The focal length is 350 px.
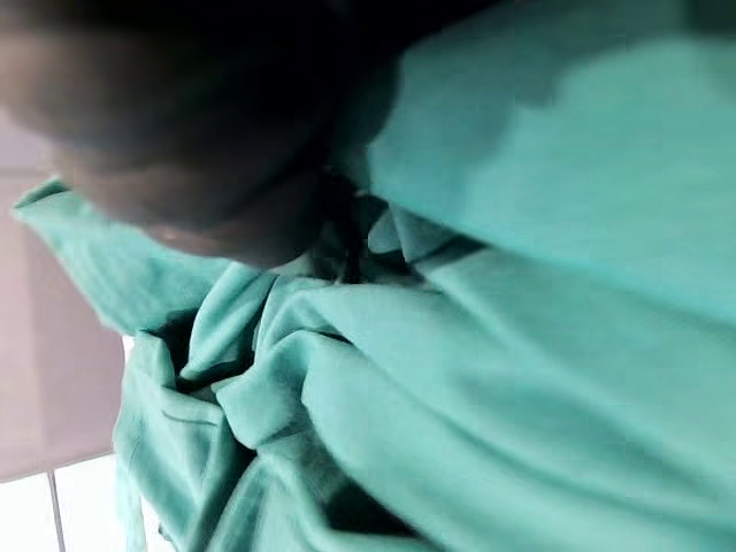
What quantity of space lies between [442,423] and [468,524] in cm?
2.3

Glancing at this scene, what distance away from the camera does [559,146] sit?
52 millimetres

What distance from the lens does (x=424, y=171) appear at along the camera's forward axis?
67mm

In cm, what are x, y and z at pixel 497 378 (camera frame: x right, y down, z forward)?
(2.7, 1.7, 6.7)

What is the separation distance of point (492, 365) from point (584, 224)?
0.03 metres

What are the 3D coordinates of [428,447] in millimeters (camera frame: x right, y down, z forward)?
(16, 35, 78)

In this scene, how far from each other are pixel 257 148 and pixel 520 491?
79 millimetres

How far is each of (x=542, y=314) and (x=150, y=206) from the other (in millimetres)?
74

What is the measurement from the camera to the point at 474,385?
70 mm

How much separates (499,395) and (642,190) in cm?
4.1

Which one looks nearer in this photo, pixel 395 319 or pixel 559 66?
pixel 559 66

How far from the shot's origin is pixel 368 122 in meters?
0.07

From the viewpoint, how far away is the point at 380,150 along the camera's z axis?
0.07 metres

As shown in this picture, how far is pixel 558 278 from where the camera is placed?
0.201ft

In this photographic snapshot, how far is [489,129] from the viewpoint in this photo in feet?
0.19

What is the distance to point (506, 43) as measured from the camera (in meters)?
0.05

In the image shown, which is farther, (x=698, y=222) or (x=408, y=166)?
(x=408, y=166)

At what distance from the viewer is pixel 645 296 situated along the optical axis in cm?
5.3

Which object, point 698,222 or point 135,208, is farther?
point 135,208

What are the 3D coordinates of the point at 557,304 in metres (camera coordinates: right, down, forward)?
(0.035, 0.003, 0.061)
